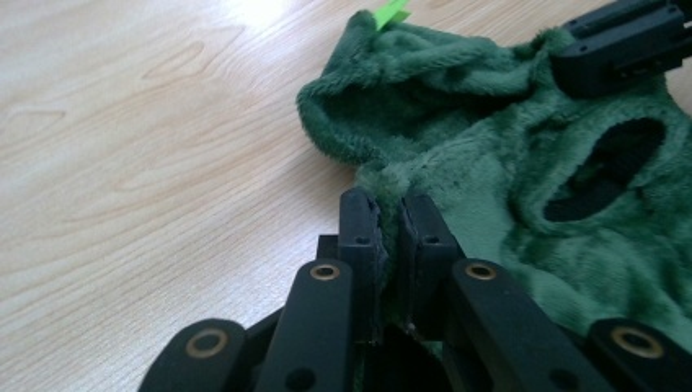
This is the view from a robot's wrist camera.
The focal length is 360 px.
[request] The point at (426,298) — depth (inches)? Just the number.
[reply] 3.1
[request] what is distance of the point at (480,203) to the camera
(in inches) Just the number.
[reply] 5.2
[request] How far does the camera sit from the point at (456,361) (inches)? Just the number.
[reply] 2.7
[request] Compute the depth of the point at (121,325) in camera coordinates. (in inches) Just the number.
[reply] 5.1
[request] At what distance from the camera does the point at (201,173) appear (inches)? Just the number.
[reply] 6.2
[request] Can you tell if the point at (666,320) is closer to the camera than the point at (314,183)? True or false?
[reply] True.
